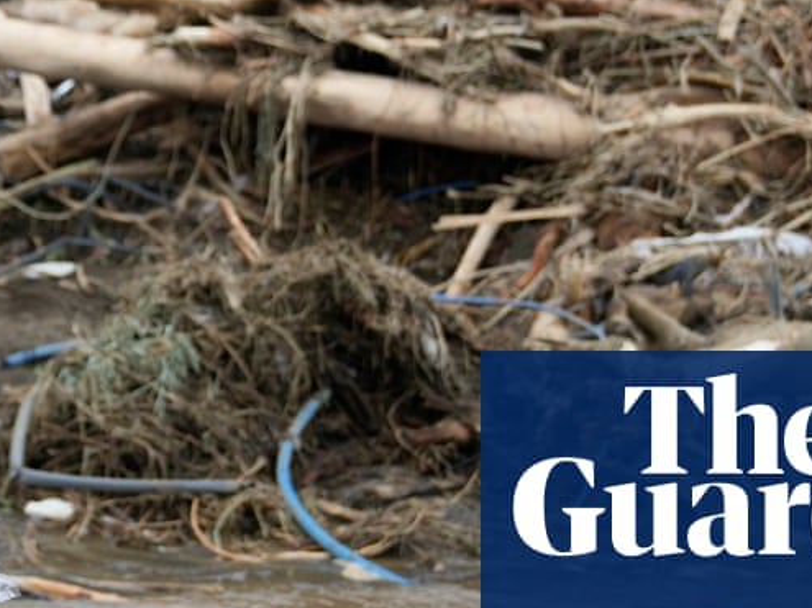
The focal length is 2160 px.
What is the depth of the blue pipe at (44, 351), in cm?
752.5
